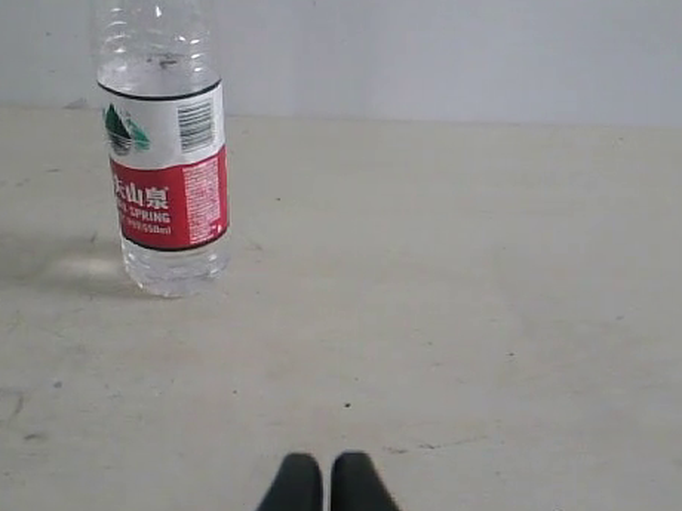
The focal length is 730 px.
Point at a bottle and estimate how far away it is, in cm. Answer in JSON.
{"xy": [156, 68], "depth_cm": 36.5}
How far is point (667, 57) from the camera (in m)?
0.614
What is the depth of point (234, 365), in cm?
39.2
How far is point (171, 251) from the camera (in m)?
0.420
